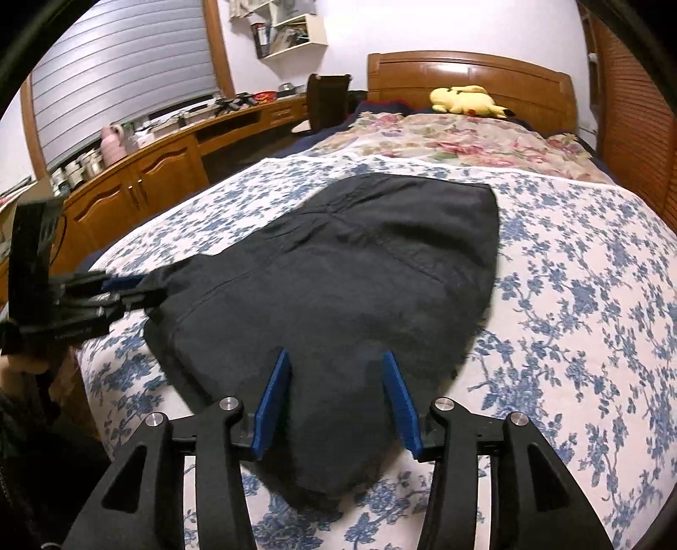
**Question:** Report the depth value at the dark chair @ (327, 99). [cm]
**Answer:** Around 103.3 centimetres.

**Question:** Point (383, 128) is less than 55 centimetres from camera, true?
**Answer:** Nope.

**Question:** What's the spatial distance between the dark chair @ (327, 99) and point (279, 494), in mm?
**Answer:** Around 1394 millimetres.

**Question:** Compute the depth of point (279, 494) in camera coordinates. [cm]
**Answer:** Around 13.2 centimetres.

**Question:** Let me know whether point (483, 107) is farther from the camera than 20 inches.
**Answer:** Yep.

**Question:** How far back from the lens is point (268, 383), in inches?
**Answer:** Around 3.5 inches.

